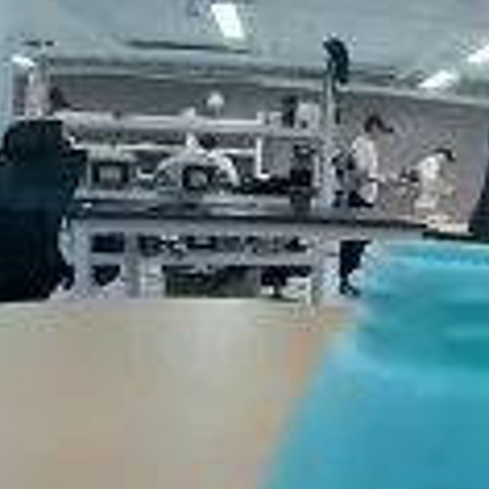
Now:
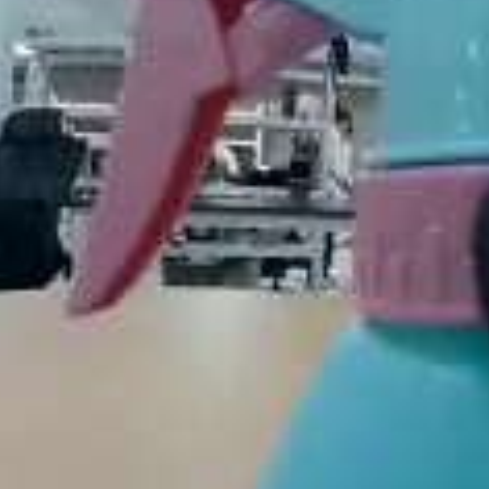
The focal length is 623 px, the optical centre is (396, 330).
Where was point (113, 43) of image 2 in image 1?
[113, 53]
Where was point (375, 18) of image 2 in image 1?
moved
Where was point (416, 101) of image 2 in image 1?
moved
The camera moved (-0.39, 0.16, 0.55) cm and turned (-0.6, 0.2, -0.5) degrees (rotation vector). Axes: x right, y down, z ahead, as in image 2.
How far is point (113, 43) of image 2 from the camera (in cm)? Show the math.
Same point in image 1: (113, 53)
Lens distortion: too large to triangulate
Depth ≈ 430.3 cm
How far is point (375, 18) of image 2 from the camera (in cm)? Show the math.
Same point in image 1: it moved, so can't triangulate
Depth ≈ 8.9 cm
